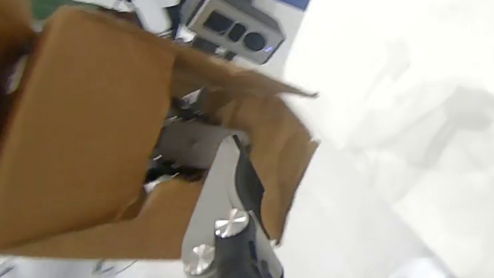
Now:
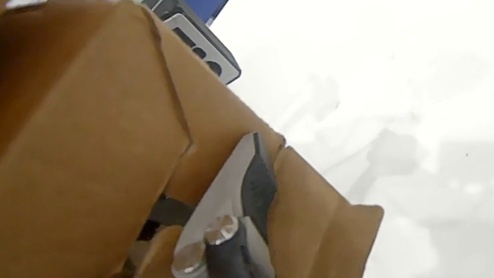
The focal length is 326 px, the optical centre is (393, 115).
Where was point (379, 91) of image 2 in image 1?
[447, 46]
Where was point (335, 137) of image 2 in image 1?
[409, 98]
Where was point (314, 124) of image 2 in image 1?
[391, 88]
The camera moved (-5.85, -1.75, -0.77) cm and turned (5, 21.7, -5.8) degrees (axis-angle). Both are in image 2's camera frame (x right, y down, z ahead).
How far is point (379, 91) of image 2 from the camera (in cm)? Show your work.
In image 1: (447, 46)
Lens distortion: small
Without the rotation = (447, 46) rotated by (-5, -21.7, 5.8) degrees = (327, 75)
Shift in x = 327 - 379 = -52 px
Pixels from centre = 327 - 393 = -66 px
Depth = (focal length * move right - pixels from centre * move ahead) / shift = (326 * (-5.85) - (-66) * (-0.77)) / (-52) = (-1907.1 - 50.82) / (-52) = -1957.92 / (-52) = 37.7 cm
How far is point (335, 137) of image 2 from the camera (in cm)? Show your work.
In image 1: (409, 98)
Lens distortion: small
Without the rotation = (409, 98) rotated by (-5, -21.7, 5.8) degrees = (282, 122)
Shift in x = 282 - 335 = -53 px
Pixels from centre = 282 - 393 = -111 px
Depth = (focal length * move right - pixels from centre * move ahead) / shift = (326 * (-5.85) - (-111) * (-0.77)) / (-53) = (-1907.1 - 85.47) / (-53) = -1992.57 / (-53) = 37.6 cm
